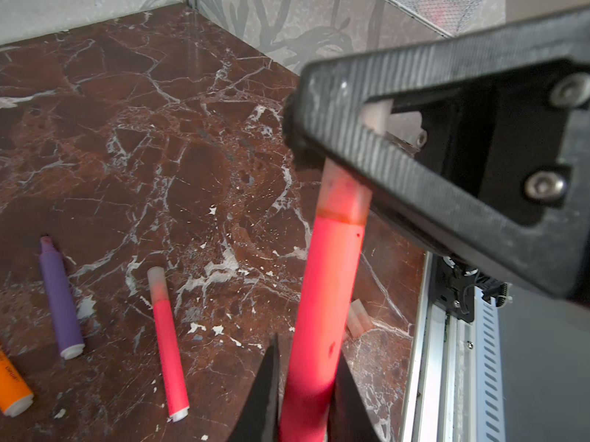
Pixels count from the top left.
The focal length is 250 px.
depth reading for the pen cap seen at (343, 192) ... 6 cm.
camera range to the red-pink pen seen at (329, 275) ... 6 cm.
the spot at (90, 401) range from camera ... 21 cm.
